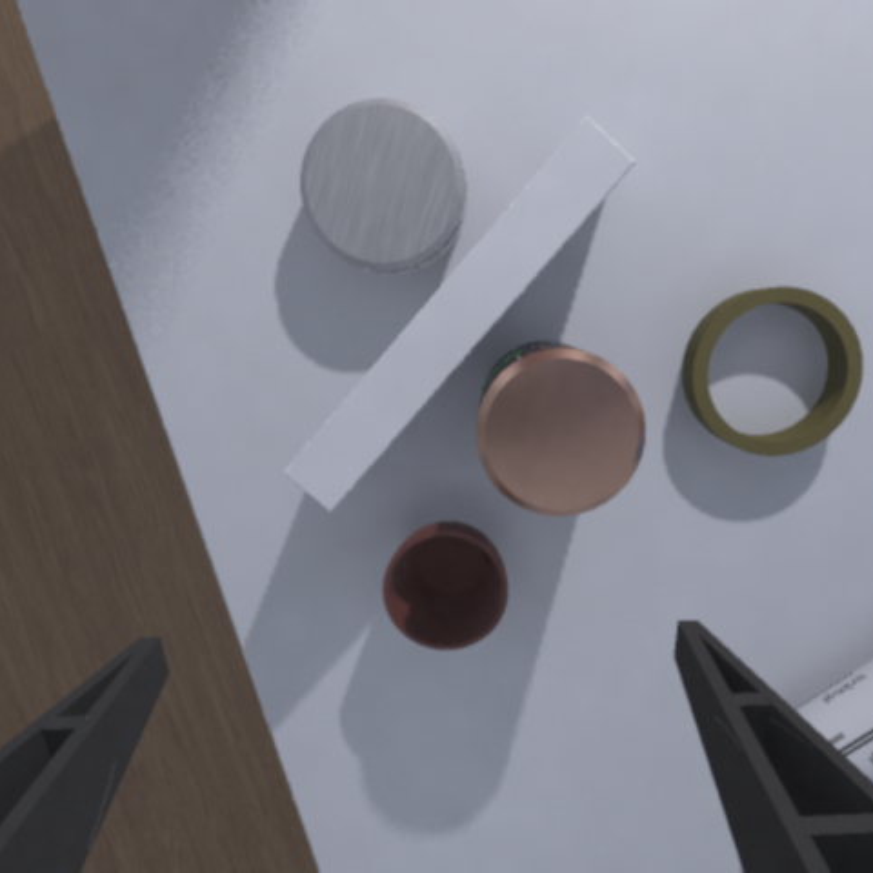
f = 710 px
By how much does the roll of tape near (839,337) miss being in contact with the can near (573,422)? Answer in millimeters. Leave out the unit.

44

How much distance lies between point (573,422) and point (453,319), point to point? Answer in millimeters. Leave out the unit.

73

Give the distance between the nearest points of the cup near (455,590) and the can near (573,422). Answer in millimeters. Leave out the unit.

39

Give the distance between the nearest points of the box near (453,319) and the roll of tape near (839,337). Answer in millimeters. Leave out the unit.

87

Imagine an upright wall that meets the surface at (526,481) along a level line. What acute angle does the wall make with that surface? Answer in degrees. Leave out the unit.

90

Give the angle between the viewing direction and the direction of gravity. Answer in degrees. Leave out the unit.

11

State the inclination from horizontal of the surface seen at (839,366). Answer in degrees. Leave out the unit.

89

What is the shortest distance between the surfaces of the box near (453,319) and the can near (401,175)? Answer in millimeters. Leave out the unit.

17

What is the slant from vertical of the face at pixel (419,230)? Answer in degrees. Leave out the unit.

90

